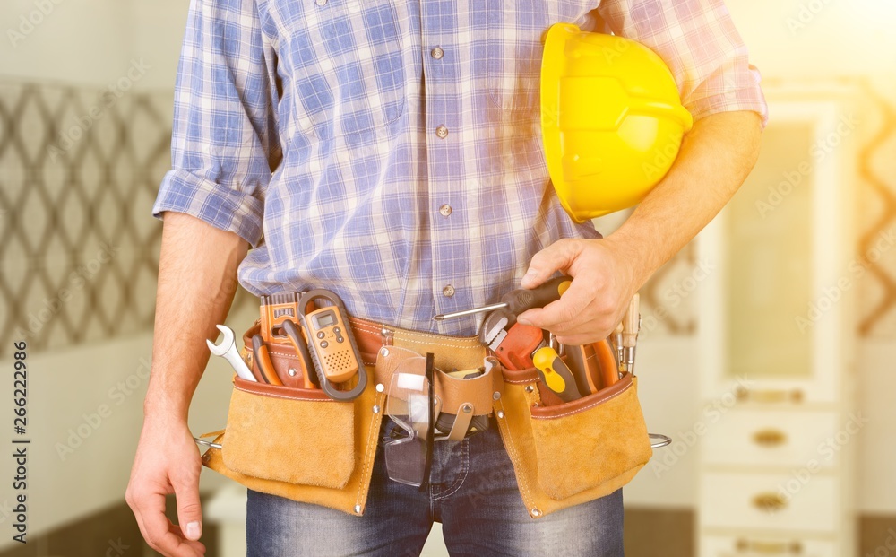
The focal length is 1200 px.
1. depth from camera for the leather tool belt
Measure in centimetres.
124
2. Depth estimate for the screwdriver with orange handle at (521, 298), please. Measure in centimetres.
119
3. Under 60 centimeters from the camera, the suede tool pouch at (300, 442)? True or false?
False
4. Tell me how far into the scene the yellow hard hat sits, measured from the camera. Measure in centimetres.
125
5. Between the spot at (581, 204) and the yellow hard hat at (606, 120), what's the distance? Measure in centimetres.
9
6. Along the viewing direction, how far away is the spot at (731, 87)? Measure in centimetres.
127
